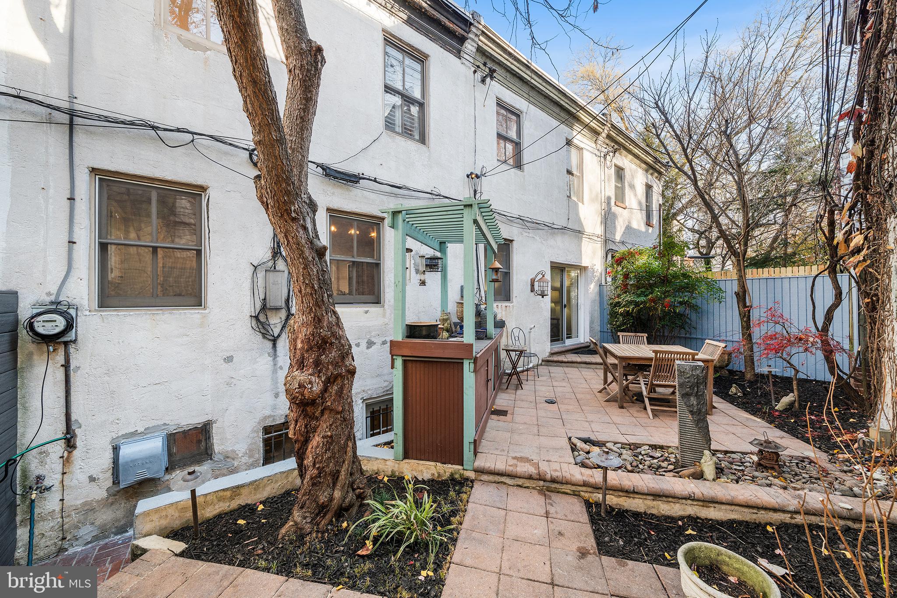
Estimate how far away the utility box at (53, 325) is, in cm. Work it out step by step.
Endpoints: (24, 323), (76, 323)
True size ≈ 47.7 cm
Apparent size = 76 - 24 = 52 px
Focal length ≈ 300 px
Distance = focal length × true size / apparent size = 300 × 47.7 / 52 = 275.2 cm
